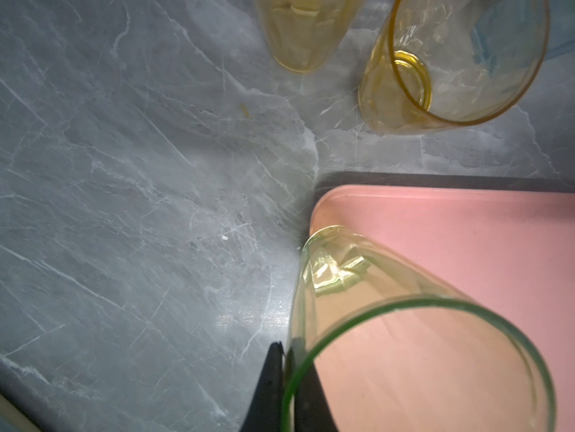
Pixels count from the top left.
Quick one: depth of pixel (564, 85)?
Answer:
~21.4 cm.
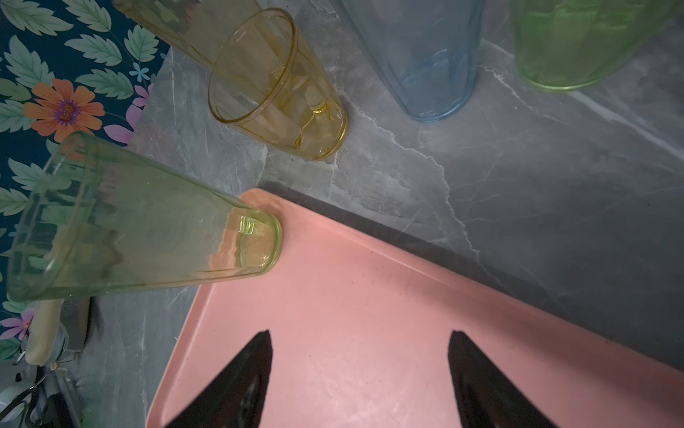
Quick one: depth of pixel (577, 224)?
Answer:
~14.1 cm.
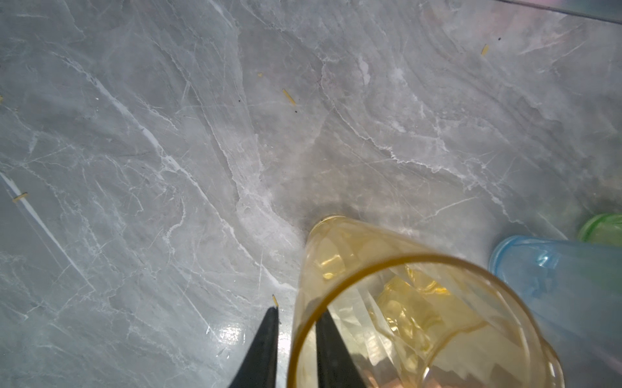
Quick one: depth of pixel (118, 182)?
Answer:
~20.3 cm.
